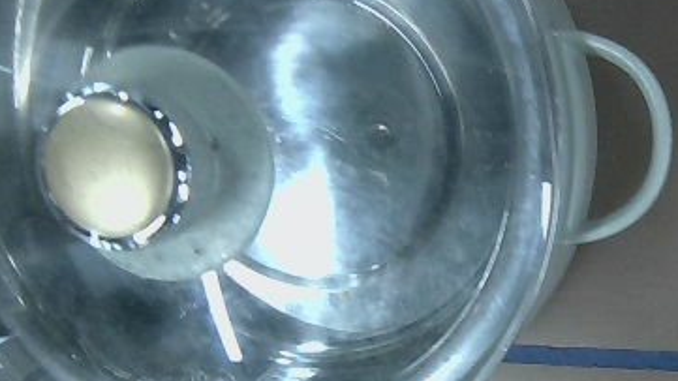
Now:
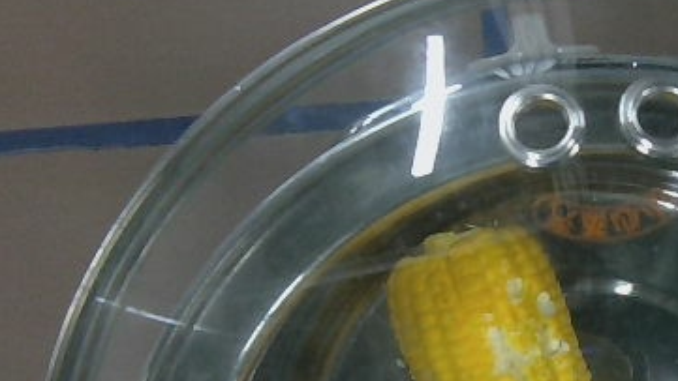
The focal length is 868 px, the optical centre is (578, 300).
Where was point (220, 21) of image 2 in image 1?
out of view
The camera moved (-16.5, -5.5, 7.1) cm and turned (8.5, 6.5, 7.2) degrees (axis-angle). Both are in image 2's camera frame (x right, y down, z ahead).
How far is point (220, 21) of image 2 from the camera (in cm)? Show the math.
In image 1: out of view, so can't triangulate
Estimated depth ≈ 31.8 cm
